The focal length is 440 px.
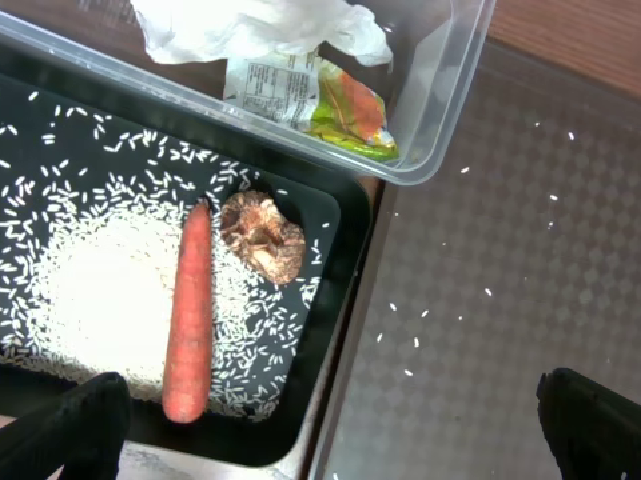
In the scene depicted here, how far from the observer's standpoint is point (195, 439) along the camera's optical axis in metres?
0.273

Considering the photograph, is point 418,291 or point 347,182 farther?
point 418,291

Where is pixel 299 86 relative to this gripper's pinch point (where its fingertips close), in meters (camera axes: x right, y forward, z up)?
(-0.014, 0.155, 0.123)

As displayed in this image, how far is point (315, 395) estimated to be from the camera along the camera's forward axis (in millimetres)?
304

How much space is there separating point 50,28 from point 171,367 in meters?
0.218

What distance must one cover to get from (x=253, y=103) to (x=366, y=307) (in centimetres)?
15.7

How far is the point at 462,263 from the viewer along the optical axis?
1.052 ft

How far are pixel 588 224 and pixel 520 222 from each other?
0.207 feet

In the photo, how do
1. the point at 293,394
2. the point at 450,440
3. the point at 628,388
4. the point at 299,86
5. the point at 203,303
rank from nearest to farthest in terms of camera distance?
the point at 299,86 → the point at 203,303 → the point at 293,394 → the point at 450,440 → the point at 628,388

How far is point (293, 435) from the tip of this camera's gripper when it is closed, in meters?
0.216

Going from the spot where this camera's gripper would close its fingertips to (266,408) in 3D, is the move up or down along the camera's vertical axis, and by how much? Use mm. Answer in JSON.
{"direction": "down", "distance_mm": 83}

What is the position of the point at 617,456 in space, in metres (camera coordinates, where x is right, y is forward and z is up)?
(0.049, 0.069, -0.036)

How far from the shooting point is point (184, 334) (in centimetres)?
26.5

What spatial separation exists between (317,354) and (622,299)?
26.1 centimetres

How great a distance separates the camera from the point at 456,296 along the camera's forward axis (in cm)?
32.1

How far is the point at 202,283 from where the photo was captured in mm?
272

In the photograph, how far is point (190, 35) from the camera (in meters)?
0.246

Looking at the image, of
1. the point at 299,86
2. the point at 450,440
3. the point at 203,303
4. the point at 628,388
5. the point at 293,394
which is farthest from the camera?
the point at 628,388

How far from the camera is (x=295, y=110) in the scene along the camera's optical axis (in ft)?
0.816

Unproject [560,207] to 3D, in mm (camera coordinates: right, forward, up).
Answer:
(190, 335, 26)

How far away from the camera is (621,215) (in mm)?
346

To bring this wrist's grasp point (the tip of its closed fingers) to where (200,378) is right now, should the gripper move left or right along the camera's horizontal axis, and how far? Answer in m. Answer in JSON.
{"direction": "left", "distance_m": 0.075}

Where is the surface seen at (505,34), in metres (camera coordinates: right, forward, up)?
(0.142, 0.326, 0.158)

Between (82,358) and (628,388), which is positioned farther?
(628,388)

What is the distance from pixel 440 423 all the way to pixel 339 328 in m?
0.110

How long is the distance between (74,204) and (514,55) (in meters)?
0.324

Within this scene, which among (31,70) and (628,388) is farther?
(628,388)
